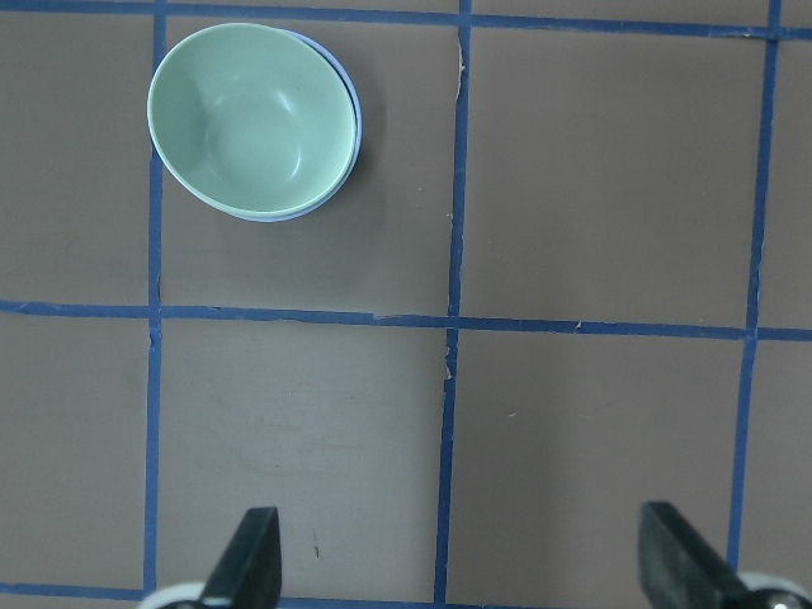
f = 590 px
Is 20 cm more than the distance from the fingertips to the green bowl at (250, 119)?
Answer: no
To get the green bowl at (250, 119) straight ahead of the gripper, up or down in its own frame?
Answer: up
